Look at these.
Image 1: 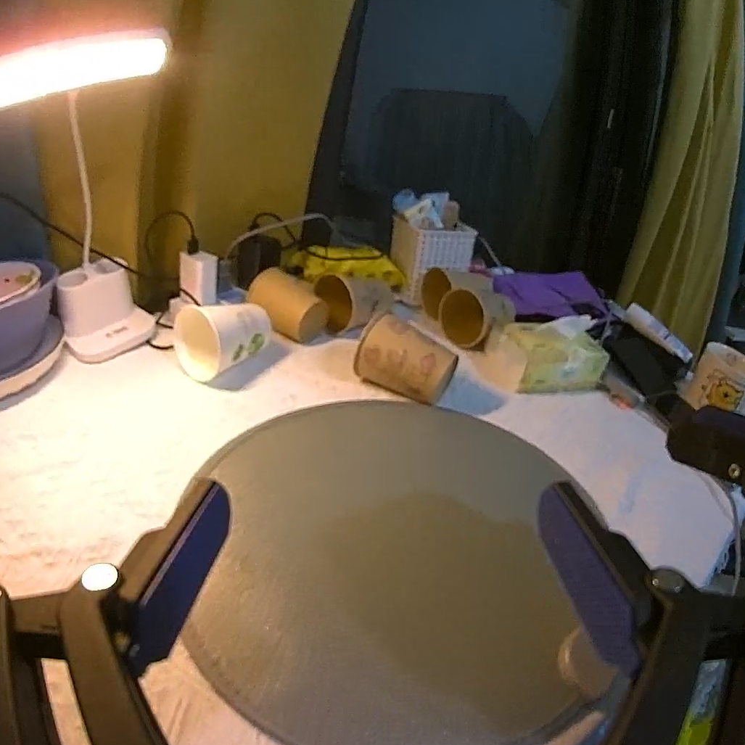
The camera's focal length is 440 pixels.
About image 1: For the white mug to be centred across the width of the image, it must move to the left.
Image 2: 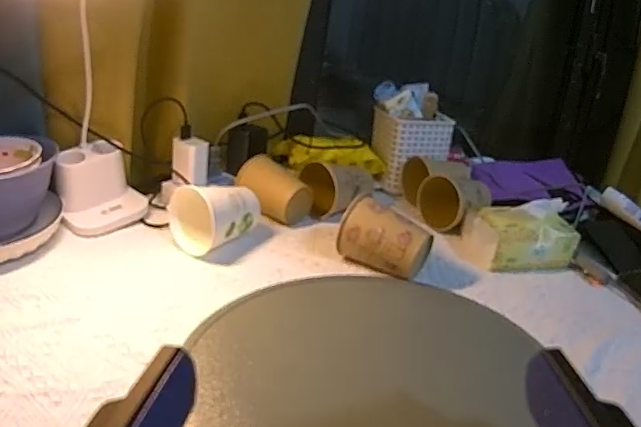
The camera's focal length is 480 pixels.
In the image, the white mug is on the left.
